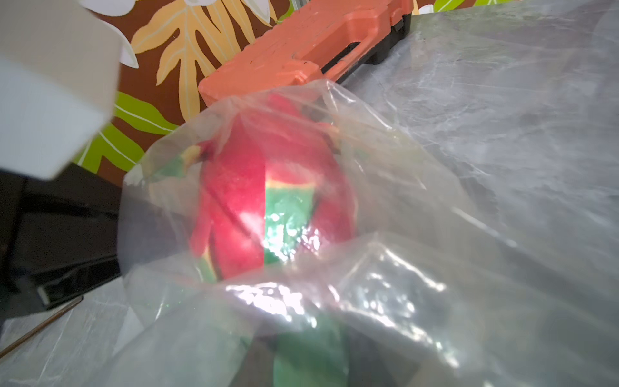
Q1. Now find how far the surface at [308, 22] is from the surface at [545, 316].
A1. Somewhere around 14.5 in.

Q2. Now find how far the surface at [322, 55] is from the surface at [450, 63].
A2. Somewhere around 5.8 in.

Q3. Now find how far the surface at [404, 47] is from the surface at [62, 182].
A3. Somewhere around 14.3 in.

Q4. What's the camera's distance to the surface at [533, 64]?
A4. It's about 8.0 in away.

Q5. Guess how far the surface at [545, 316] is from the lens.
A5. Approximately 4.2 in.

